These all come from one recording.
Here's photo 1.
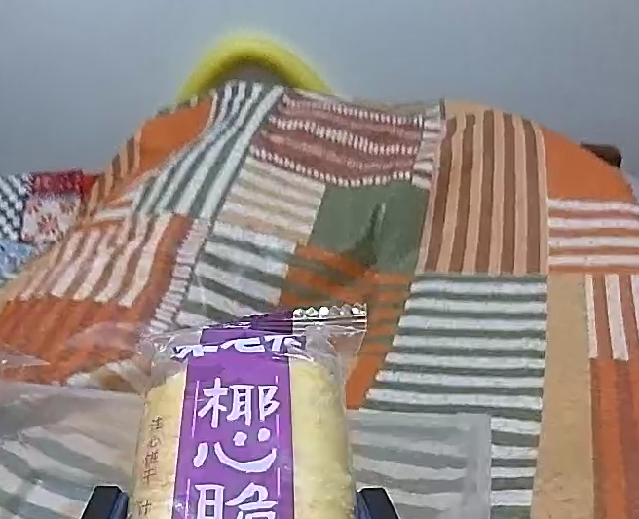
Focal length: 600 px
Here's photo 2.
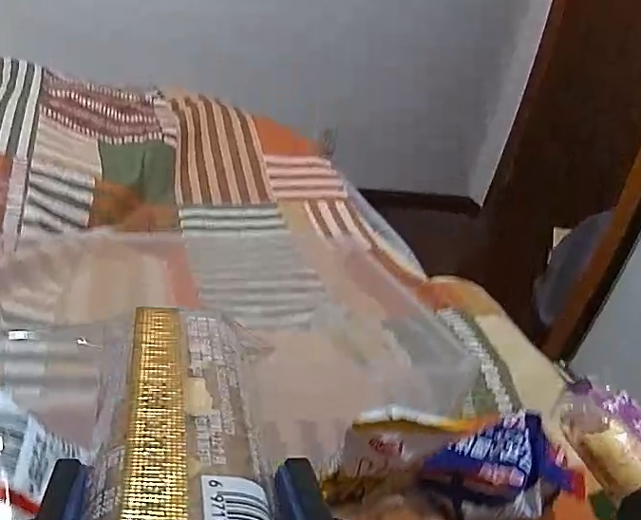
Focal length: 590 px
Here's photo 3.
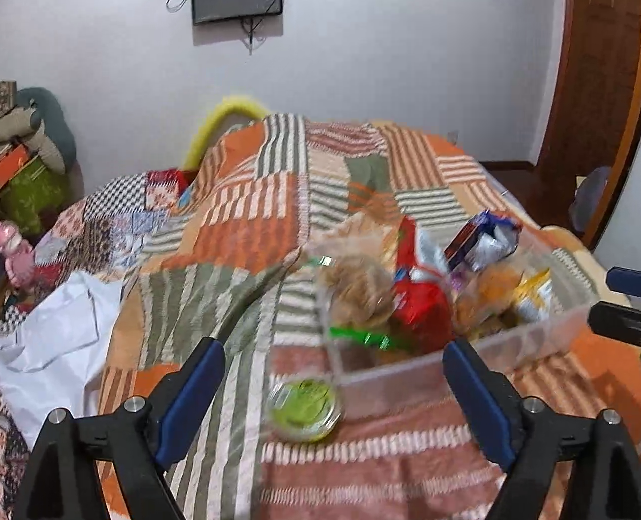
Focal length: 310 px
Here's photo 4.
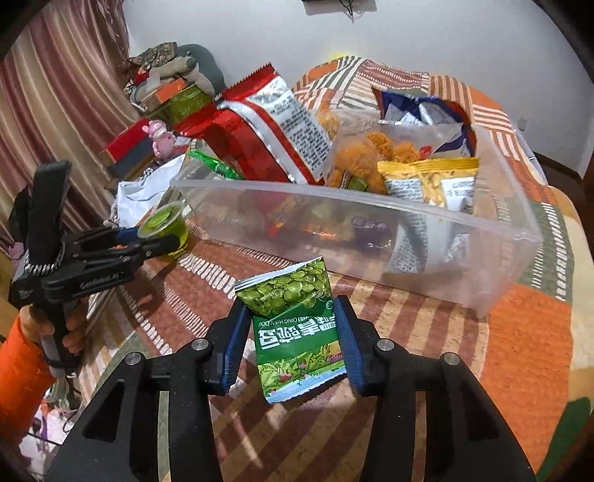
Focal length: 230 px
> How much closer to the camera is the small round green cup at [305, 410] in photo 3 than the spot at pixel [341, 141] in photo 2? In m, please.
1.88 metres
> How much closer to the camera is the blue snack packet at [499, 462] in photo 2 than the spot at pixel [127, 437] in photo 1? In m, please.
0.06 metres
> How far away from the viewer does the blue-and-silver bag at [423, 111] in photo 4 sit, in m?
0.13 metres
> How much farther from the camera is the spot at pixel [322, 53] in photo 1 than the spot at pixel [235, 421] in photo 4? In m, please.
1.34 metres
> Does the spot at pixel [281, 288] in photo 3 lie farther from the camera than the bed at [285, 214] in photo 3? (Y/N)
N
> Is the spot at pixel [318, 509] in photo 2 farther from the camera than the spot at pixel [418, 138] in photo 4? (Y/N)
N
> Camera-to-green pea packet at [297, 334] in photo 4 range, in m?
0.10 metres
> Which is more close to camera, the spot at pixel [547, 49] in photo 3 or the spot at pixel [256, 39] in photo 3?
The spot at pixel [256, 39] in photo 3
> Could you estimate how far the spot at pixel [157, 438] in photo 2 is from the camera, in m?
0.10 metres
